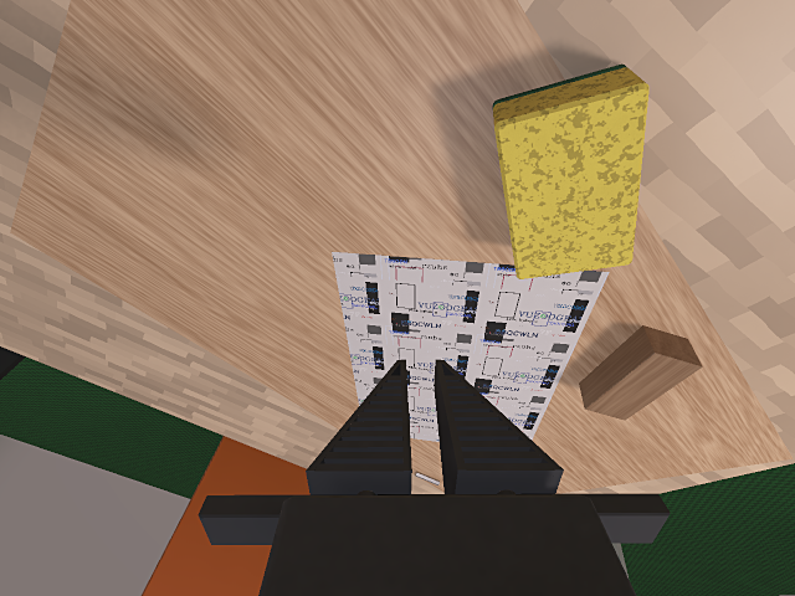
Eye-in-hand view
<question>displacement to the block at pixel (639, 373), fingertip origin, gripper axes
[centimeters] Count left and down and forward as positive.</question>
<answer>-18.5, 10.1, 11.5</answer>
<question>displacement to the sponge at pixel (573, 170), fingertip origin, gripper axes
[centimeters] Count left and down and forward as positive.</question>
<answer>-8.1, -6.1, 8.4</answer>
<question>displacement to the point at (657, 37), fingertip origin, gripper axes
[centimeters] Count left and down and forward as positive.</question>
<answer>-11.7, -11.9, 10.3</answer>
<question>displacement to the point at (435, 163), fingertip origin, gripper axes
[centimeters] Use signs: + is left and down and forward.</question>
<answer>-1.6, -5.6, 13.5</answer>
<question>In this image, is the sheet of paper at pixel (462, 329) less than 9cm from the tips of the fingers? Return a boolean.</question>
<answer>False</answer>
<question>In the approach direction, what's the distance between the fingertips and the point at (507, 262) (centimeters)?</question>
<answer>14.3</answer>
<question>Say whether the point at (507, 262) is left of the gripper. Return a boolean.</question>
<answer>False</answer>
